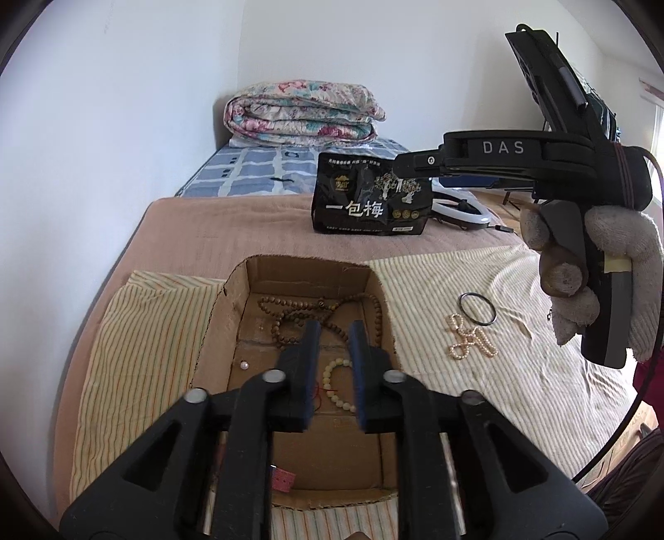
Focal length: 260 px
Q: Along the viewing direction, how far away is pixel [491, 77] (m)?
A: It's 1.312 m away.
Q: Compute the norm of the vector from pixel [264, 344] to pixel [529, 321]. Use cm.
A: Roughly 42.7 cm in a straight line.
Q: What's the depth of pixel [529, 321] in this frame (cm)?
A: Approximately 34.3 cm.
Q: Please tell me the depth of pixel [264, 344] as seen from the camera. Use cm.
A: That's 27.6 cm.
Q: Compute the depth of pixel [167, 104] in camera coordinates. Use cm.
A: 48.3 cm or so.
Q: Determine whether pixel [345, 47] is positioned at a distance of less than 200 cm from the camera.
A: Yes.
